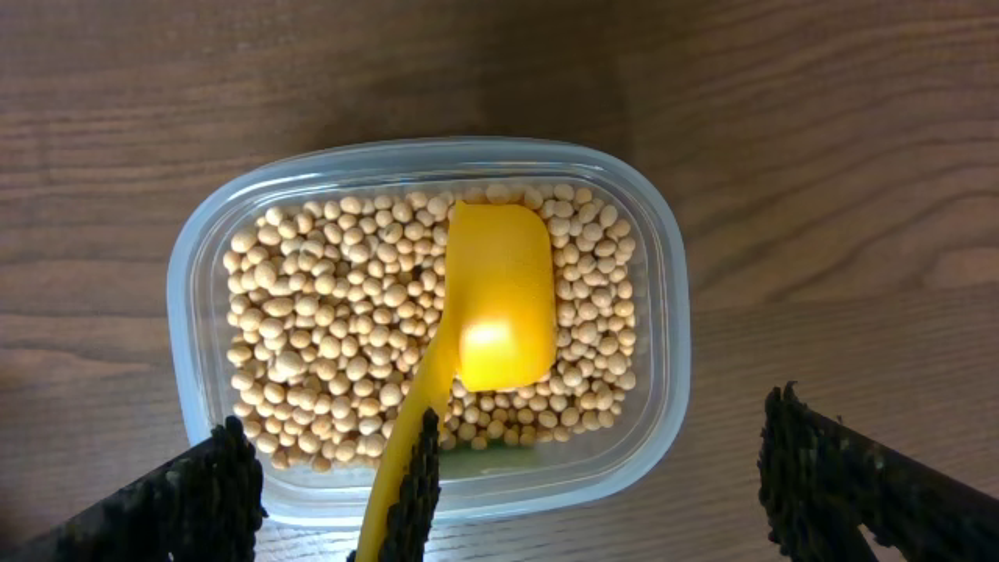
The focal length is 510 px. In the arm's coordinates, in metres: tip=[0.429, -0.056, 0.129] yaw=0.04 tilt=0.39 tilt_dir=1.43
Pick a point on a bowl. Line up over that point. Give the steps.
Bowl: at (501, 481)
Spot straight below the gripper: (480, 381)
Error right in the picture ≈ 0.008 m
Error up in the picture ≈ -0.036 m
Picture right, in the arm's axes = (cos(yaw), sin(yaw)) = (cos(0.04), sin(0.04)) = (0.999, 0.040)
Picture up, in the arm's axes = (-sin(yaw), cos(yaw)) = (-0.040, 0.999)
Move = error right · picture right + error up · picture up = 0.008 · (0.999, 0.040) + (-0.036) · (-0.040, 0.999) = (0.009, -0.036) m
New position = tip + move = (0.429, -0.056) + (0.009, -0.036) = (0.438, -0.092) m
Length of the move = √(0.009² + (-0.036)²) = 0.037 m
Lined up to begin with (within 0.02 m)? 0.037 ≥ 0.02, so no
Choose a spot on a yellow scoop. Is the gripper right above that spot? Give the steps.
Yellow scoop: at (494, 341)
Spot straight below the gripper: (480, 381)
Error right in the picture ≈ 0.004 m
Error up in the picture ≈ 0.013 m
Picture right, in the arm's axes = (cos(yaw), sin(yaw)) = (cos(0.04), sin(0.04)) = (0.999, 0.040)
Picture up, in the arm's axes = (-sin(yaw), cos(yaw)) = (-0.040, 0.999)
Move = error right · picture right + error up · picture up = 0.004 · (0.999, 0.040) + 0.013 · (-0.040, 0.999) = (0.003, 0.013) m
New position = tip + move = (0.429, -0.056) + (0.003, 0.013) = (0.432, -0.043) m
Length of the move = √(0.003² + 0.013²) = 0.013 m
Lined up (within 0.02 m)? 0.013 < 0.02, so yes
